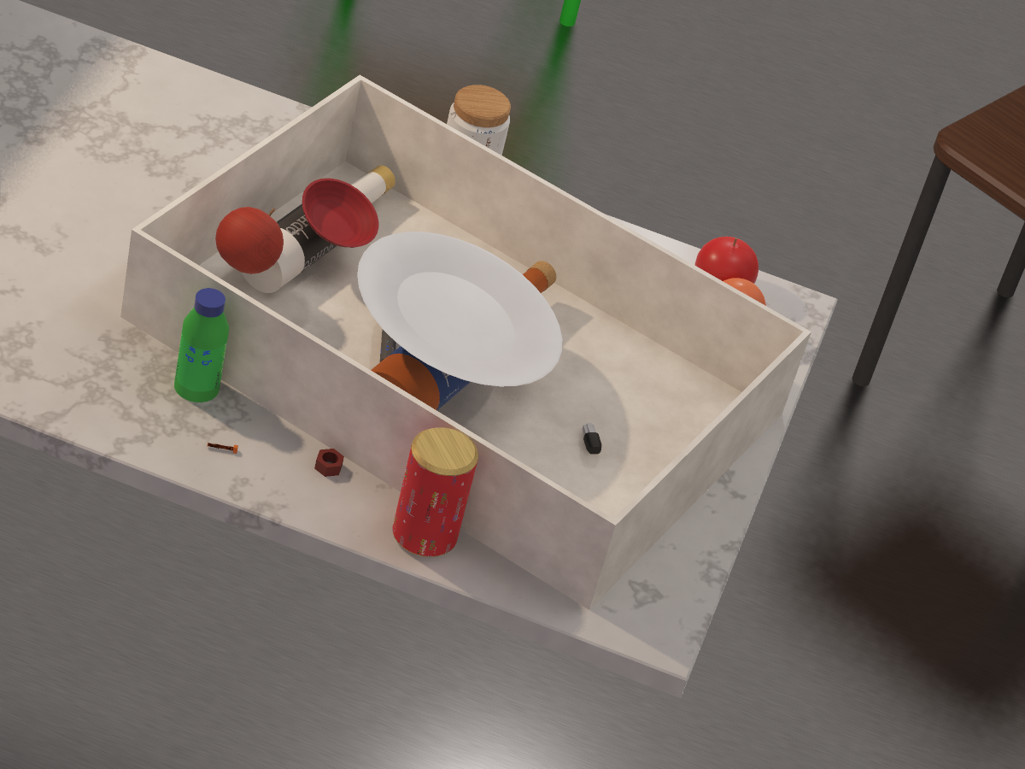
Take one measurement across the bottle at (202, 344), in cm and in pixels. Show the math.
Actual size ≈ 4.6 cm
Edges: (180, 341), (225, 348)
Size in pixels = √((225 - 180)² + (348 - 341)²) = 46 px
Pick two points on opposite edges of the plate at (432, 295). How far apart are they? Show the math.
Actual size ≈ 23.1 cm
Edges: (360, 259), (559, 358)
Size in pixels = √((559 - 360)² + (358 - 259)²) = 222 px
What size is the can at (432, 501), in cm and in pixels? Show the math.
Actual size ≈ 13.2 cm
Edges: (419, 554), (450, 429)
Size in pixels = √((450 - 419)² + (554 - 429)²) = 129 px
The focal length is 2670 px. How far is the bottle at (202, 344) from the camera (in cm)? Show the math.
Depth = focal length · actual size / size in pixels = 2670 · 4.6 / 46 = 267.0 cm
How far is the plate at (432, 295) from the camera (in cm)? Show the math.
Depth = focal length · actual size / size in pixels = 2670 · 23.1 / 222 = 277.8 cm
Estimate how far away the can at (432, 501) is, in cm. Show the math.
Depth = focal length · actual size / size in pixels = 2670 · 13.2 / 129 = 273.2 cm
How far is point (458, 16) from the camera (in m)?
4.581
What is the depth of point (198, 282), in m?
2.725
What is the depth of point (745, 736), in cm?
348.5
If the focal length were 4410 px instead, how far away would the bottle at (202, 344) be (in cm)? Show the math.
Depth = focal length · actual size / size in pixels = 4410 · 4.6 / 46 = 441.0 cm
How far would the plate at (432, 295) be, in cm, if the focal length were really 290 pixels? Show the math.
Depth = focal length · actual size / size in pixels = 290 · 23.1 / 222 = 30.2 cm
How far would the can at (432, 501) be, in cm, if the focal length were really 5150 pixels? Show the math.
Depth = focal length · actual size / size in pixels = 5150 · 13.2 / 129 = 527.0 cm
